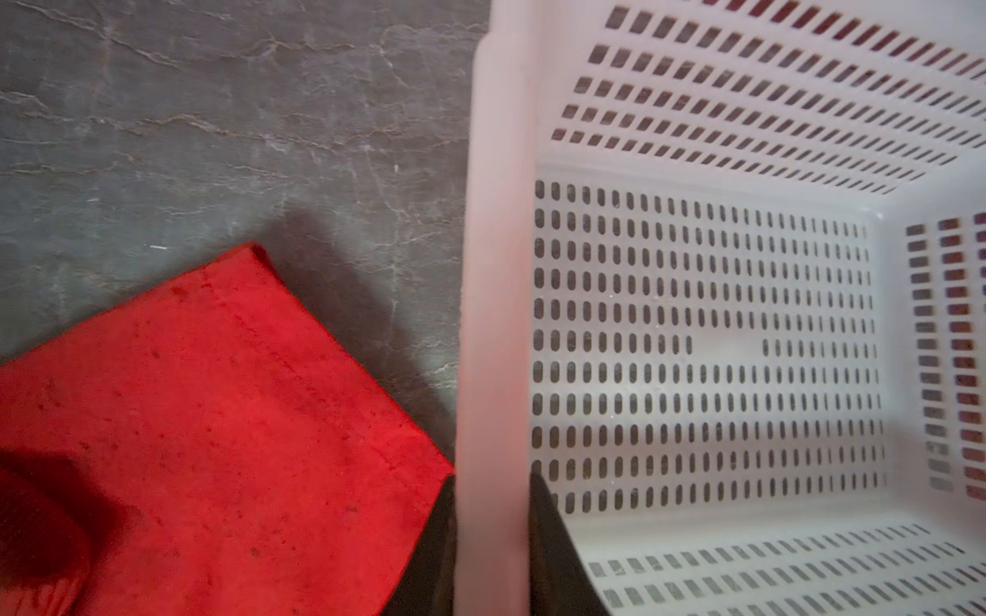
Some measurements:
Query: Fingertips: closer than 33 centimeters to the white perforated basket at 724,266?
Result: Yes.
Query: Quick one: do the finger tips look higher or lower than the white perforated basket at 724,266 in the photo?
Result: Lower.
